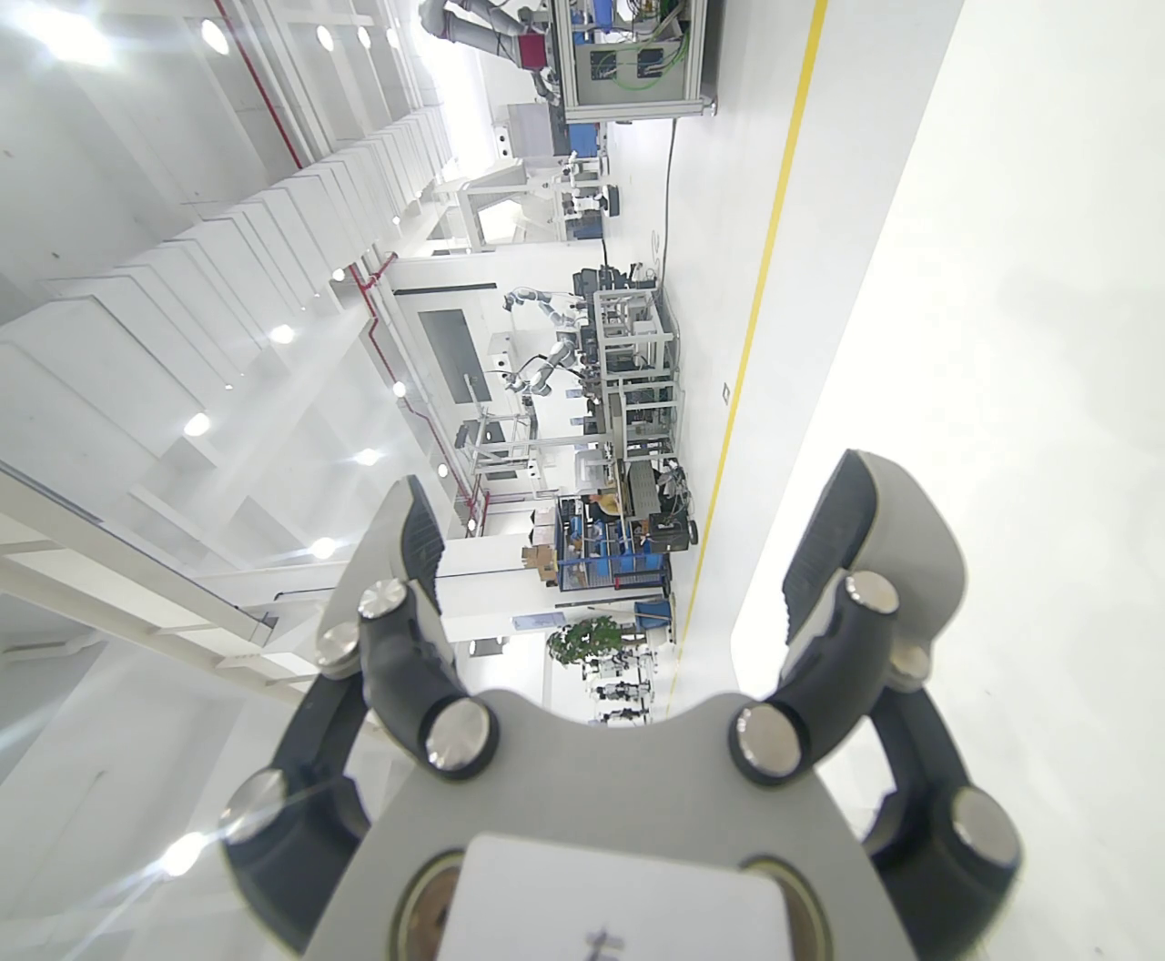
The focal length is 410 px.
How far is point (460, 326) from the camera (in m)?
7.063
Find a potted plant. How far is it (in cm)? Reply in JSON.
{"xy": [582, 636], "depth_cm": 596.5}
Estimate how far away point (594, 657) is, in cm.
676.5
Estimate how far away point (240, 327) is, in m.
3.928
